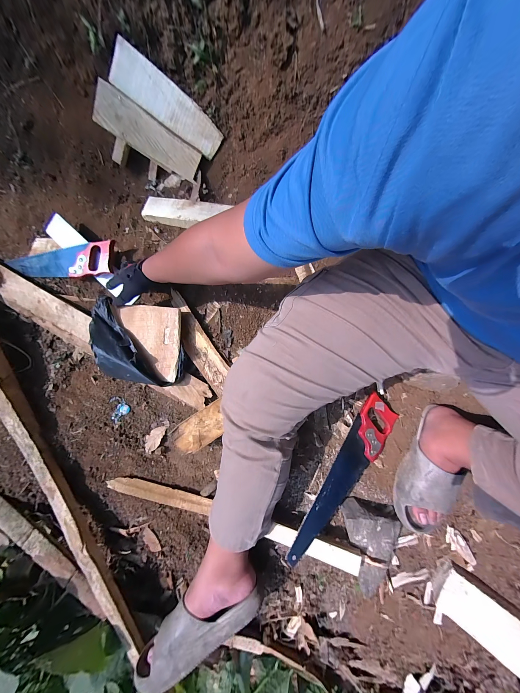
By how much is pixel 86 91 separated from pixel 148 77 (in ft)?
0.859

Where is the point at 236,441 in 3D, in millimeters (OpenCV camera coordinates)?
(-43, 177, 424)

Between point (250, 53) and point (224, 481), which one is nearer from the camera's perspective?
point (224, 481)

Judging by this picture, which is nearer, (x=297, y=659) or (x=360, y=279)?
(x=360, y=279)

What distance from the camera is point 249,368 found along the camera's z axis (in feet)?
1.270

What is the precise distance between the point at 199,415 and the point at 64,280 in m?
0.577

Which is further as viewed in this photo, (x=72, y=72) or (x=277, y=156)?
(x=72, y=72)

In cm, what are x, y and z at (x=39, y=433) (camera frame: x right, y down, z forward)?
(-56.7, 22.4, 58.7)

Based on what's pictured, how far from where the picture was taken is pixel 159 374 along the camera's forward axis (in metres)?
0.572

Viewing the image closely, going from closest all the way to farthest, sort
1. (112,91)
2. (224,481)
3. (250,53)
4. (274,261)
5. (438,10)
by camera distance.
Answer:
1. (438,10)
2. (274,261)
3. (224,481)
4. (250,53)
5. (112,91)

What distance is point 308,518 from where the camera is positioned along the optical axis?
0.508 m

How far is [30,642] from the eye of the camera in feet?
1.701

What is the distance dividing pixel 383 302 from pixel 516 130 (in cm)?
24.5

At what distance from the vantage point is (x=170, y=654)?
0.466 meters

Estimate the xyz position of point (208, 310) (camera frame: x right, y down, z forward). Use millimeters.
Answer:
(-142, -100, 630)

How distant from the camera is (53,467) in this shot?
57.0 cm

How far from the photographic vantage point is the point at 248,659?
61.0 centimetres

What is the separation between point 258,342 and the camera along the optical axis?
1.316 feet

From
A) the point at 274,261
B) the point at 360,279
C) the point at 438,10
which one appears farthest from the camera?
the point at 360,279

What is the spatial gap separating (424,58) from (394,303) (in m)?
0.268

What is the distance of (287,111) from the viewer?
1.823 feet

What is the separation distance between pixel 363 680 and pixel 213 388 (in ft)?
3.063

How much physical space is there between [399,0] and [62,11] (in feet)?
2.703
